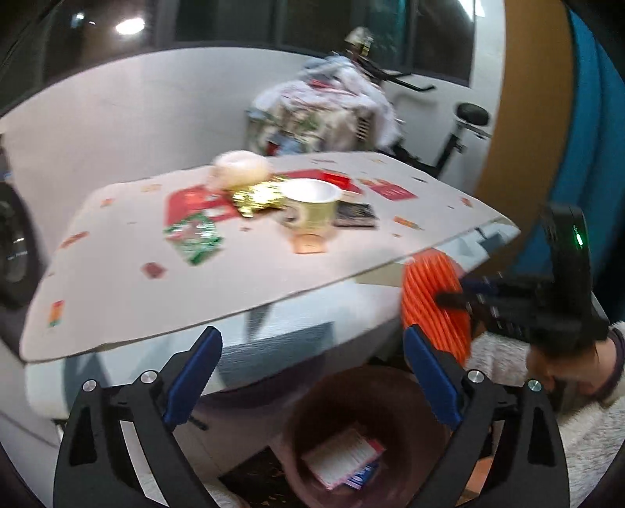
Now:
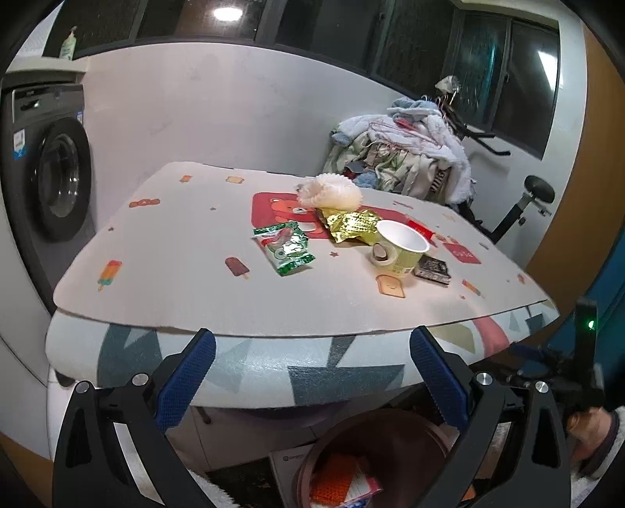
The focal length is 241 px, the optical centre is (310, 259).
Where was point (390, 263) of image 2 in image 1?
[302, 221]
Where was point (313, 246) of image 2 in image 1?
[225, 228]
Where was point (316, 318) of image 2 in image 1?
[229, 297]
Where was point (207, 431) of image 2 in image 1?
[206, 437]
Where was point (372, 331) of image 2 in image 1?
[288, 295]
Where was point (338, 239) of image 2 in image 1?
[248, 213]
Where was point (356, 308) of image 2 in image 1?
[270, 276]
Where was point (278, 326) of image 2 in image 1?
[194, 315]
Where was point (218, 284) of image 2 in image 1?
[139, 291]
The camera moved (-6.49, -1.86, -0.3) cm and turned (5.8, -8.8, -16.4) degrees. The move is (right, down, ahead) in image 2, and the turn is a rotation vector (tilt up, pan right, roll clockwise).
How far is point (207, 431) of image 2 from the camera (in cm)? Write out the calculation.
Match in image 1: (206, 437)
Lens distortion: too large to triangulate
Depth by eye ≈ 47.6 cm
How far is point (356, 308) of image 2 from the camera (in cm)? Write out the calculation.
Match in image 1: (270, 276)
Lens distortion: small
With the camera's turn undone = (270, 276) rotated by (-5.8, 8.8, 16.4) degrees = (300, 293)
Shift in x = 300 - 356 = -56 px
Pixels from centre = 300 - 310 = -10 px
Depth = (focal length * move right - pixels from centre * move ahead) / shift = (241 * (-6.49) - (-10) * (-0.3)) / (-56) = (-1564.09 - 3) / (-56) = -1567.09 / (-56) = 28.0 cm
